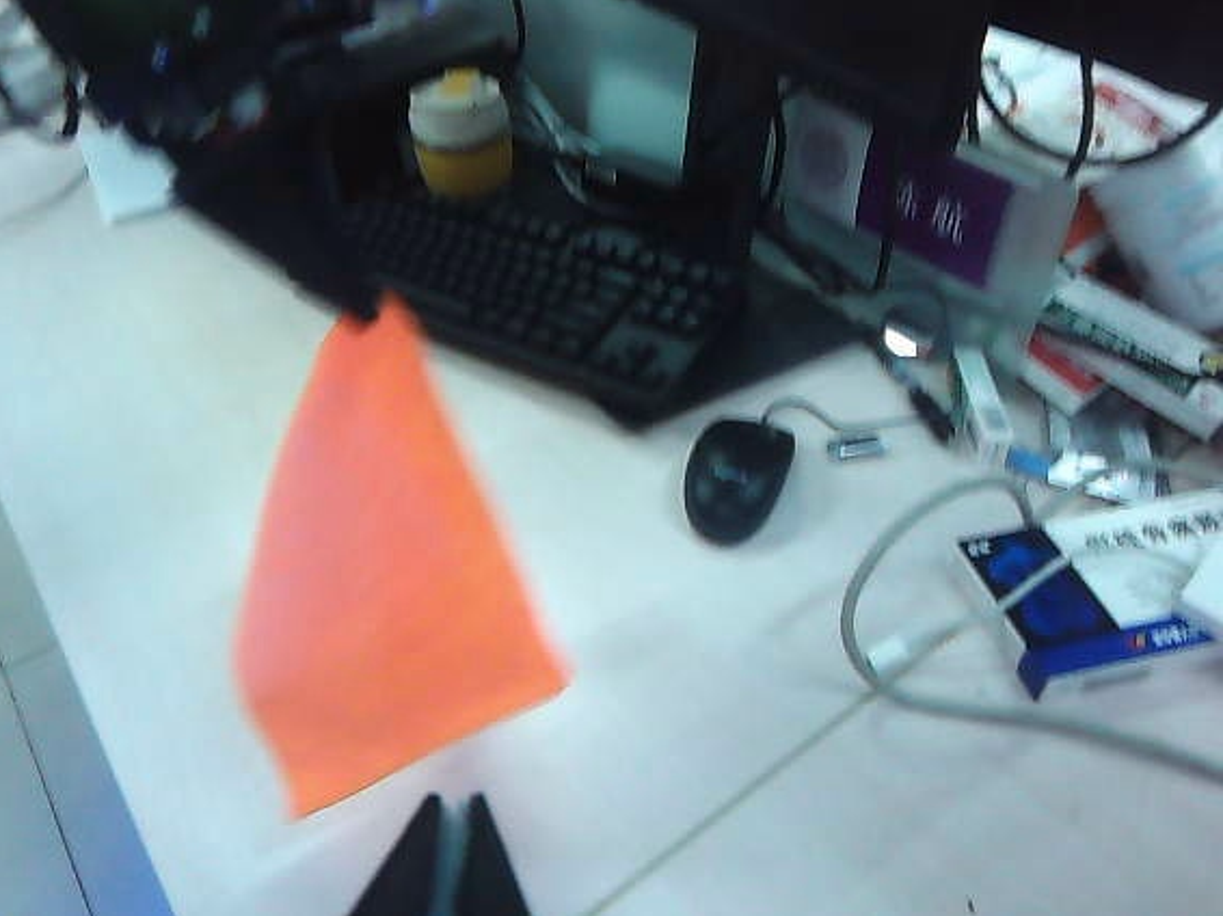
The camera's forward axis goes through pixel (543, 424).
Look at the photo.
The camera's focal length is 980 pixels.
In inches, what is the displacement from the camera's optical center to the black mouse? Use the axes x right, y down, z forward.
Answer: (4.8, 0.8, 24.1)
